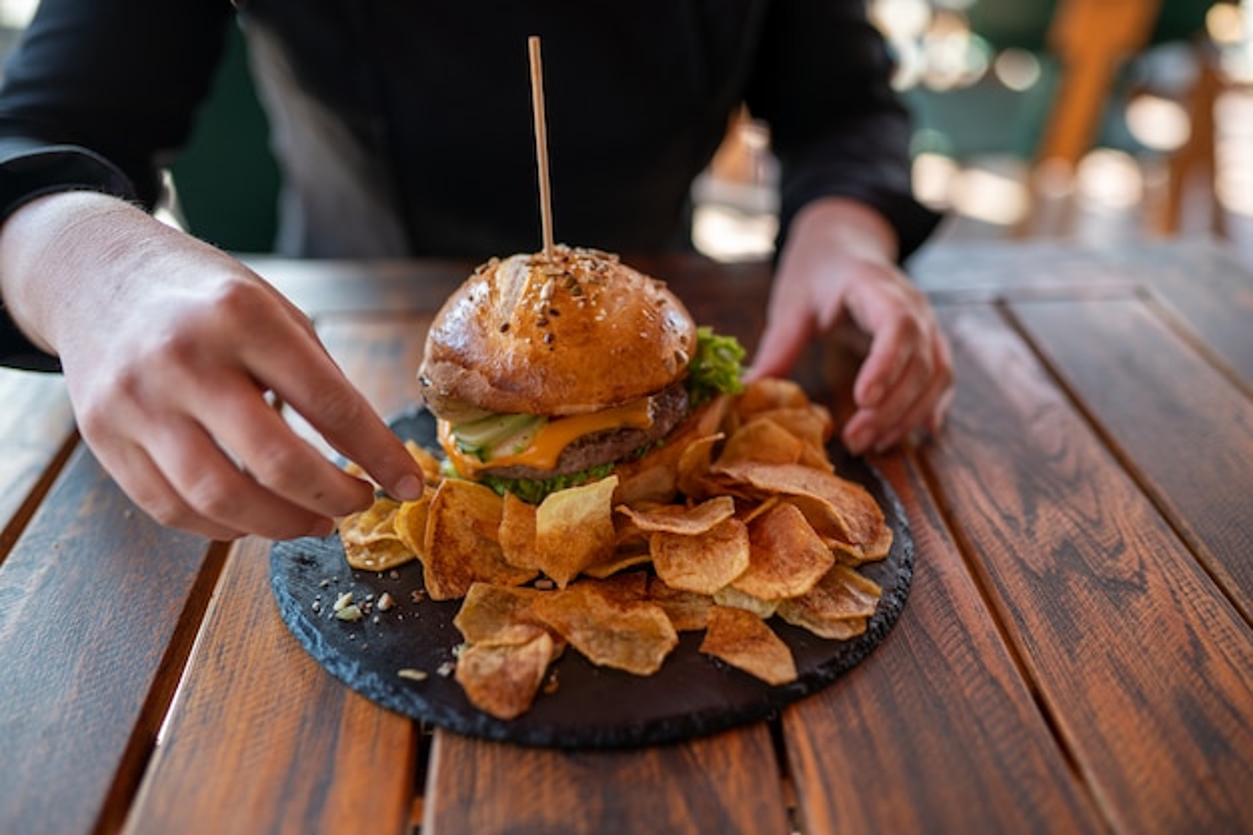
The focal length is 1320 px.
[request] From this photo, how wide is the burger in cm? Roughly is fine. Leave out the unit.
[reply] 14
[request] How far does the camera sit from the pile of potato chips in cm? Roughly is fine. Leave out the unit.
[reply] 59
[request] depth of the melted cheese slice
Report lengths in cm. Roughly is fine. Leave out the unit.
[reply] 59
[request] I'd like the distance from the camera to the black slate plate. Report lengths in cm. Roughly is fine. Leave out the unit.
[reply] 53
[request] Estimate the actual length of the pile of potato chips. Report lengths in cm. Roughly is fine. Leave out the unit.
[reply] 23
